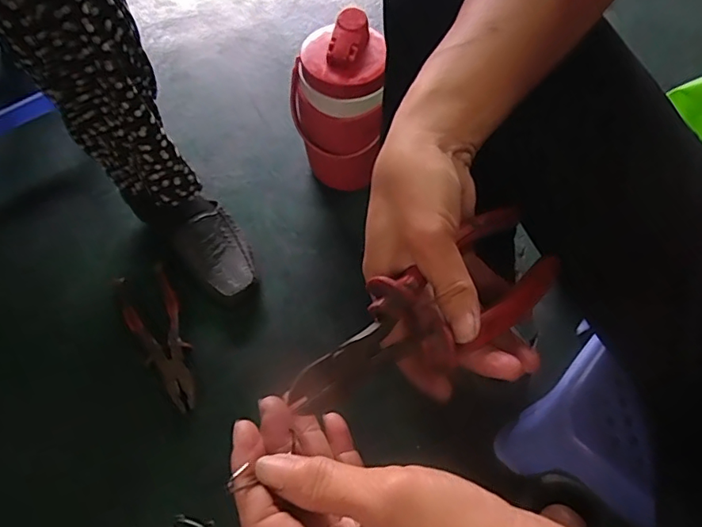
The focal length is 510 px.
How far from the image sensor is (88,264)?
69.7cm

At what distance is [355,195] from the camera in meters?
0.73

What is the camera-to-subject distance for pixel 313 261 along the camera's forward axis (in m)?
0.69

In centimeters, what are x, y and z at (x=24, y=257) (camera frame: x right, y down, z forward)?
(-43.5, -0.9, 71.1)

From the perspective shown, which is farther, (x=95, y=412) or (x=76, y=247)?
(x=76, y=247)

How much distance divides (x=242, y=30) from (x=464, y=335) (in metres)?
0.86

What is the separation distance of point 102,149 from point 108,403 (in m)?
0.29

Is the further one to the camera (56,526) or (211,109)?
(211,109)

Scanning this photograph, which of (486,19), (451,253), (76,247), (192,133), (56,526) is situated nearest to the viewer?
(451,253)

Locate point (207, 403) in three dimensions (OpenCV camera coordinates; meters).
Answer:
(-0.165, 0.163, 0.605)

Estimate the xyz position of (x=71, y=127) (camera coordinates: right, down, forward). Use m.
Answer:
(-0.289, -0.141, 0.550)

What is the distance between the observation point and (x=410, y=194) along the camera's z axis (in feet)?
0.80

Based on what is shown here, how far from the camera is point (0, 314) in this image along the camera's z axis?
0.67 m

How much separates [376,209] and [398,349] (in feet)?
0.23

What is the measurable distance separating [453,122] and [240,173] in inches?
21.98

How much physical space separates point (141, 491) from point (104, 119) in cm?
39.7

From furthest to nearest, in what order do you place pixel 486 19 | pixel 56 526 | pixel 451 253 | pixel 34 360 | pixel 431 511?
pixel 34 360 → pixel 56 526 → pixel 486 19 → pixel 451 253 → pixel 431 511

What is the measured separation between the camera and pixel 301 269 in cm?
69.1

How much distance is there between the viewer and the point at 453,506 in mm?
184

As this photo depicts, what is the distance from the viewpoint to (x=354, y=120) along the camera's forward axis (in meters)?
0.62

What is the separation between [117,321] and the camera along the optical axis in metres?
0.66

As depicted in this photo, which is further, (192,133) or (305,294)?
(192,133)

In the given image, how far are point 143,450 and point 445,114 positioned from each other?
51.4 centimetres
